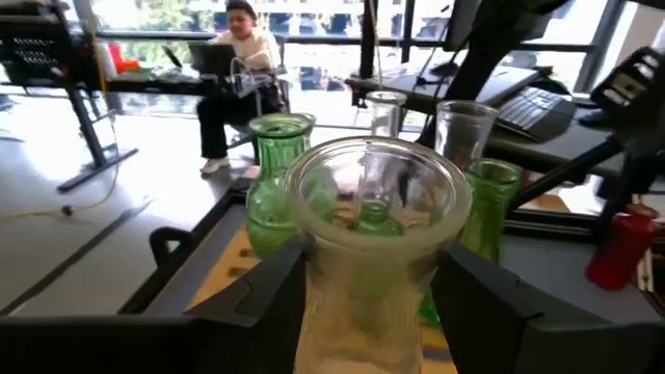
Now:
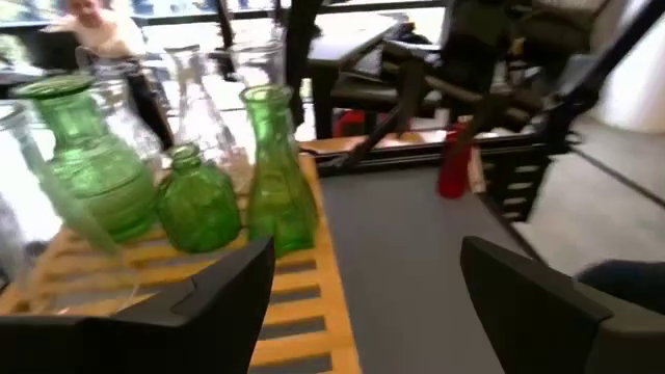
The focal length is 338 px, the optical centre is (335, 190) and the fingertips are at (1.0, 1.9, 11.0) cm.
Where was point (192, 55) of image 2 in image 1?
[392, 107]
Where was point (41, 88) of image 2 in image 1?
[270, 127]
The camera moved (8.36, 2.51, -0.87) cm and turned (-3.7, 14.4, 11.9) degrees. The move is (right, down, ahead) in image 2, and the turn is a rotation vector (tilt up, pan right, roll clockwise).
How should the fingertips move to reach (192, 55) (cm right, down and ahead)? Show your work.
In image 1: (392, 107)
Lens distortion: small
Corrected for the turn = (392, 107) rotated by (3.7, -14.4, -11.9) degrees = (286, 83)
Shift in x = 286 - 192 = 94 px
Pixels from centre = 286 - 335 = -49 px
Depth = (focal length * move right - pixels from centre * move ahead) / shift = (338 * 8.36 - (-49) * (-0.87)) / 94 = (2825.68 - 42.63) / 94 = 2783.05 / 94 = 29.6 cm
Right of the camera: about -12.7 cm
Down from the camera: about -12.0 cm
From the fingertips = (right, down, depth) - fingertips = (-12.7, -12.0, 29.6) - (1.0, 1.9, 11.0) = (-13.7, -13.9, 18.6) cm
Between the fingers? no
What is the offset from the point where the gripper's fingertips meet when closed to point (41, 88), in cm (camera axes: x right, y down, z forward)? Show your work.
In image 1: (270, 127)
Lens distortion: small
Corrected for the turn = (270, 127) rotated by (3.7, -14.4, -11.9) degrees = (158, 123)
Shift in x = 158 - 41 = 117 px
Pixels from centre = 158 - 335 = -177 px
Depth = (focal length * move right - pixels from centre * move ahead) / shift = (338 * 8.36 - (-177) * (-0.87)) / 117 = (2825.68 - 153.99) / 117 = 2671.69 / 117 = 22.8 cm
Right of the camera: about -20.2 cm
Down from the camera: about -7.0 cm
From the fingertips = (right, down, depth) - fingertips = (-20.2, -7.0, 22.8) - (1.0, 1.9, 11.0) = (-21.2, -8.9, 11.8) cm
Between the fingers? no
